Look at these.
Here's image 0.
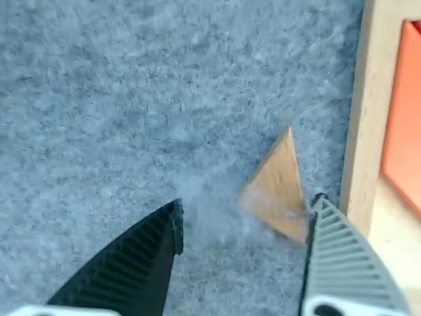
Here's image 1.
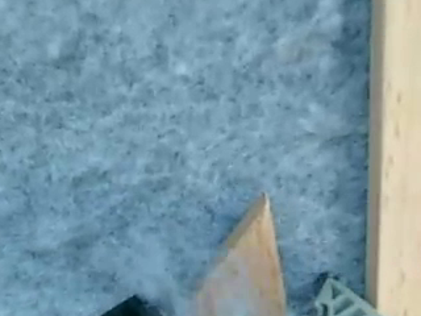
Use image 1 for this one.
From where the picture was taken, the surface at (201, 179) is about 11.2 cm away.
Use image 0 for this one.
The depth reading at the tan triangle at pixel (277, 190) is 12.2 cm.
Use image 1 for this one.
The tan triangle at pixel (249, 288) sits 11.6 cm from the camera.
